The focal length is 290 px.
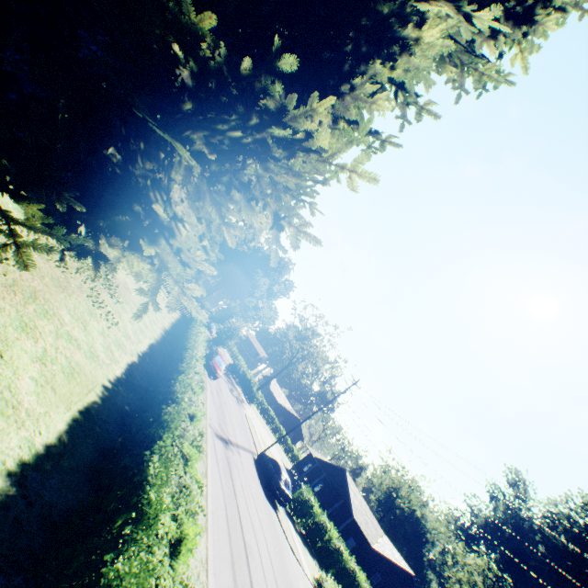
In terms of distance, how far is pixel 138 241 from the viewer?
6.30m

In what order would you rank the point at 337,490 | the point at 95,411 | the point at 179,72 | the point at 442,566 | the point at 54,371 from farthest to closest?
the point at 442,566, the point at 337,490, the point at 95,411, the point at 54,371, the point at 179,72

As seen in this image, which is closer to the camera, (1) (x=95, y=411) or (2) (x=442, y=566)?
(1) (x=95, y=411)

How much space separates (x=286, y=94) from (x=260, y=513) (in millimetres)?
19167

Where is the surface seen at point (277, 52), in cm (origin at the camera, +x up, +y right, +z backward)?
(356, -25, -434)

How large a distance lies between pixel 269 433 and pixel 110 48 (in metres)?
58.1

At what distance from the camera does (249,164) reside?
6.30 m

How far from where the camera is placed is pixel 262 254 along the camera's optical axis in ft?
261

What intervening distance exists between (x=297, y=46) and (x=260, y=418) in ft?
184

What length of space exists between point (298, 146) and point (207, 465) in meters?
12.6

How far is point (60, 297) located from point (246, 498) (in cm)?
1309

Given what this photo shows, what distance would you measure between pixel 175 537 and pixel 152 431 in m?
2.86

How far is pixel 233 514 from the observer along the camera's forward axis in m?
12.1

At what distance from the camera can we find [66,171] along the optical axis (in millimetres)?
6125

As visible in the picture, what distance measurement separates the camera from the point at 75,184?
659 cm

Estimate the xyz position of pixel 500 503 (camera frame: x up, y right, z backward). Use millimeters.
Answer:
(-32014, 31592, -45031)

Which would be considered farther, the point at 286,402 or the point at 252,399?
the point at 286,402

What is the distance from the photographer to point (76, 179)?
6633 millimetres

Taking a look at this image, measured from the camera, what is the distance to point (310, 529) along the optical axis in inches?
981

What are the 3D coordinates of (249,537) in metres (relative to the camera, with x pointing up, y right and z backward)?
(-10.16, -1.86, -12.29)

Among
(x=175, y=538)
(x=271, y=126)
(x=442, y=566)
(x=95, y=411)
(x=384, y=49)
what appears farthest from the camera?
(x=442, y=566)

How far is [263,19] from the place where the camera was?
6285 millimetres
